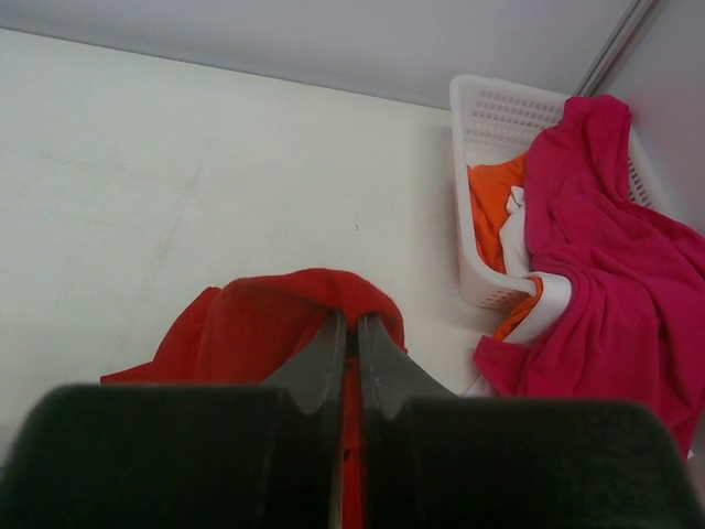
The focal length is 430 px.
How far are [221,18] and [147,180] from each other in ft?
1.001

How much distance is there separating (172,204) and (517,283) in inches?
15.76

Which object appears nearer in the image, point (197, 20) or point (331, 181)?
point (331, 181)

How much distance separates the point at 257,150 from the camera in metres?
0.594

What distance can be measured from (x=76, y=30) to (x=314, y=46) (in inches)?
15.20

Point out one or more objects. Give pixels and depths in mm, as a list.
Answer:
- basket [490,122]: 635 mm
- red t-shirt [277,320]: 154 mm

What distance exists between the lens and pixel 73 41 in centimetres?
68.8

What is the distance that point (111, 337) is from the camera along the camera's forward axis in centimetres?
41.3

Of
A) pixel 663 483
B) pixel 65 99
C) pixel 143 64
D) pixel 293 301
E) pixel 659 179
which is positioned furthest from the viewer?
pixel 143 64

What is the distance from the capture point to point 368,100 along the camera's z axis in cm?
69.8

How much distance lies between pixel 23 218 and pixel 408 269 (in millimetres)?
438

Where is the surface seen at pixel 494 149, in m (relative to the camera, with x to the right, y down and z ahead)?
(0.215, -0.186, 0.657)

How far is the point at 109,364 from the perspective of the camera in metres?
0.398

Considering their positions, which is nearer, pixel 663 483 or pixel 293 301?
pixel 663 483

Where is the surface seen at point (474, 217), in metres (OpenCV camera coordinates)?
(0.151, -0.066, 0.538)

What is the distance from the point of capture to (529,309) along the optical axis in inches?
15.86

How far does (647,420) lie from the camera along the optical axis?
33 mm

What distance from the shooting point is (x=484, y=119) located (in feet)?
2.073
